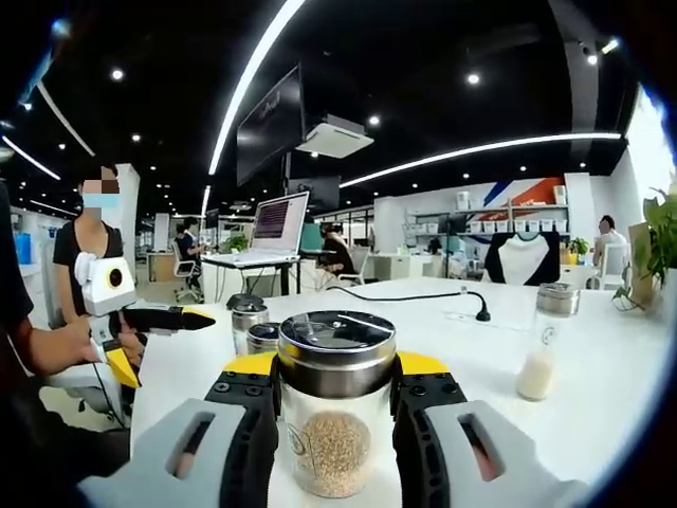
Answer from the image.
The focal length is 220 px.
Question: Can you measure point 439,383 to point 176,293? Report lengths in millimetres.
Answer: About 4543 millimetres

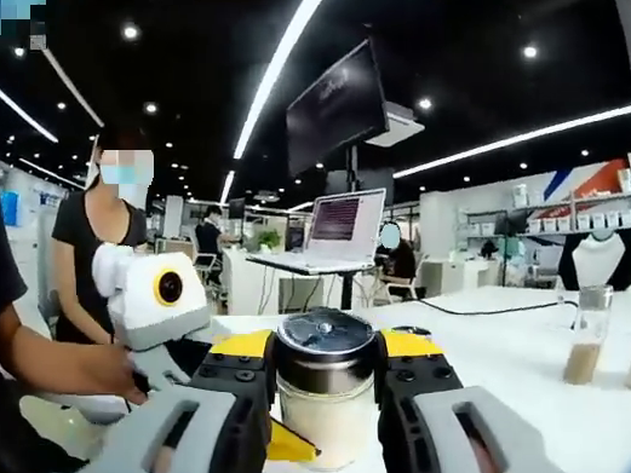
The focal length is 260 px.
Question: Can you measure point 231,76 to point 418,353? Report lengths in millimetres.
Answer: About 3513 millimetres

